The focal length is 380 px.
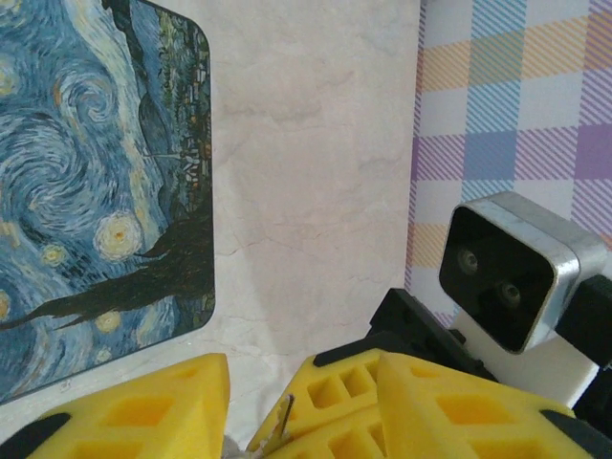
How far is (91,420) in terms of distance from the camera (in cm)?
6.1

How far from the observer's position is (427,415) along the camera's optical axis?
62 millimetres

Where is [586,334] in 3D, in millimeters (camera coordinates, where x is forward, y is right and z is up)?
(112, 86, -31)

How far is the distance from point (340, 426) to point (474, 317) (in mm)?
65

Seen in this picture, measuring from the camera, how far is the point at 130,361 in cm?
26.8

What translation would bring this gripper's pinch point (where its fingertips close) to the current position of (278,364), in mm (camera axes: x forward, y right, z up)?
(318, -25, -112)

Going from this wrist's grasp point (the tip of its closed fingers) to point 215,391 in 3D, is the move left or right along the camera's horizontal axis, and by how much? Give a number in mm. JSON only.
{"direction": "left", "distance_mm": 19}

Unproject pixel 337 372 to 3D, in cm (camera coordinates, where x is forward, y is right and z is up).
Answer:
(13.3, 1.3, -5.0)

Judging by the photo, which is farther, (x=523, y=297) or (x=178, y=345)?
(x=178, y=345)

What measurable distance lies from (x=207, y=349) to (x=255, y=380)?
0.267ft

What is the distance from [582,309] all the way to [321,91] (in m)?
0.386

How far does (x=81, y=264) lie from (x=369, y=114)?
0.469 metres

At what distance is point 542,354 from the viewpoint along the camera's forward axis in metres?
0.134

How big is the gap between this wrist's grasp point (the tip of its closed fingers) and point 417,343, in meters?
0.081

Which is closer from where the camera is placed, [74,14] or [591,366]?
[591,366]

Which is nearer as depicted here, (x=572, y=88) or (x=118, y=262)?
(x=118, y=262)

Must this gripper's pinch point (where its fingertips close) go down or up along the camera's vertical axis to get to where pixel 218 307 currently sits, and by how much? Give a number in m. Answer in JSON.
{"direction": "down", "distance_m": 0.033}

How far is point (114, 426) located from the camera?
0.065 metres

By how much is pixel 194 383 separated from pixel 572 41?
78.6 cm

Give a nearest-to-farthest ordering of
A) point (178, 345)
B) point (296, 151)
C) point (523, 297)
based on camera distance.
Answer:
1. point (523, 297)
2. point (178, 345)
3. point (296, 151)

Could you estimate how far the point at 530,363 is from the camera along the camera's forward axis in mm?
138

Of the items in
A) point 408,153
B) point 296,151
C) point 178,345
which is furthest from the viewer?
point 408,153

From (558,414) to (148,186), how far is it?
181 millimetres

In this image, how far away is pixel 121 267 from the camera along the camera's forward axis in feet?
0.589

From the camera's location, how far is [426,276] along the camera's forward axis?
2.499 feet

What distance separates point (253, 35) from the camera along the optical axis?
0.346 metres

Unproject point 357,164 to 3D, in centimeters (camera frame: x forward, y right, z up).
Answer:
(52.7, 7.9, 9.3)
